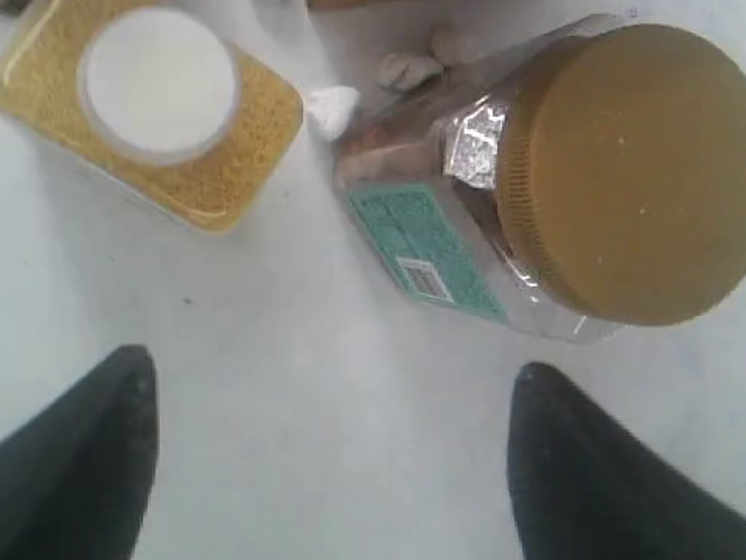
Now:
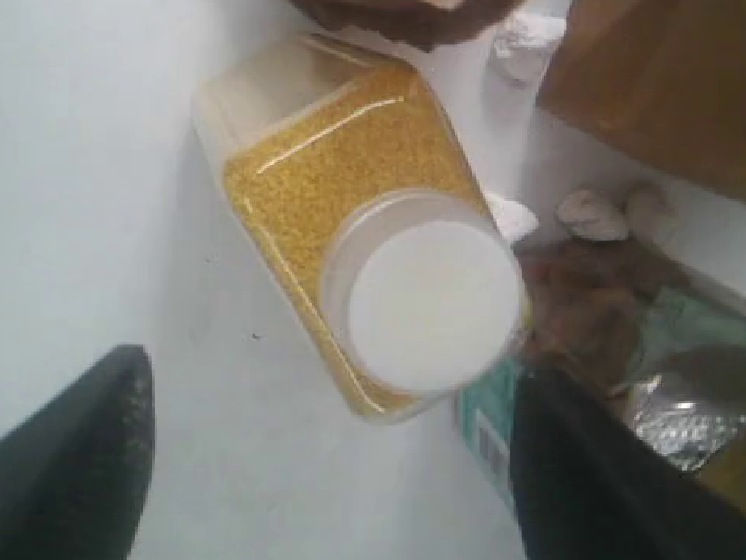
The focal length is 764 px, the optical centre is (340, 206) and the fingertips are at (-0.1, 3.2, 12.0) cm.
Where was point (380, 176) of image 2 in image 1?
[98, 32]
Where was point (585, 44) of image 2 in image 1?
out of view
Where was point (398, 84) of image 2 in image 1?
out of view
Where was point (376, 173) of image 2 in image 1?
[96, 33]
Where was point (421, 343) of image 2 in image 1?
[163, 110]
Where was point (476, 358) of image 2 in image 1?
[213, 105]
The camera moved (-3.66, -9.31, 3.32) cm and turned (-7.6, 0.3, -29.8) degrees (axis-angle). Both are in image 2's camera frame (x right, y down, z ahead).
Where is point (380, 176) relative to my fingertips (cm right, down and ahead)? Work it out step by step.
Same point in image 1: (98, 32)
Lens distortion: small
Corrected for the turn = (98, 32) rotated by (7.6, -0.3, 29.8) degrees = (233, -180)
Parallax in y = -180 - 176 = -356 px
Pixels from centre = -180 - 206 = -386 px
Depth = (focal length · move down - pixels from centre · move ahead) / parallax = (764 · (-9.31) - (-386) · 3.32) / (-356) = (-7112.84 - (-1281.52)) / (-356) = -5831.32 / (-356) = 16.4 cm
Right of the camera = (x - centre x) · depth / focal length = (380 - 340) · 16.4 / 764 = 0.9 cm
Down from the camera = (y - centre y) · depth / focal length = (176 - 206) · 16.4 / 764 = -0.6 cm
From the fingertips = (right, down, depth) - fingertips = (0.9, -0.6, 16.4) - (-0.1, 3.2, 12.0) = (1.0, -3.8, 4.4) cm
Would closing now pinch that exact spot? no
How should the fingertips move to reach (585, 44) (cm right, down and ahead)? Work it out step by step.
Same point in image 1: out of view, so can't triangulate
Depth ≈ 30.3 cm
Right of the camera = (x - centre x) · depth / focal length = (585 - 340) · 30.3 / 764 = 9.7 cm
Down from the camera = (y - centre y) · depth / focal length = (44 - 206) · 30.3 / 764 = -6.4 cm
From the fingertips = (right, down, depth) - fingertips = (9.7, -6.4, 30.3) - (-0.1, 3.2, 12.0) = (9.8, -9.6, 18.3) cm
Would closing now pinch that exact spot? no
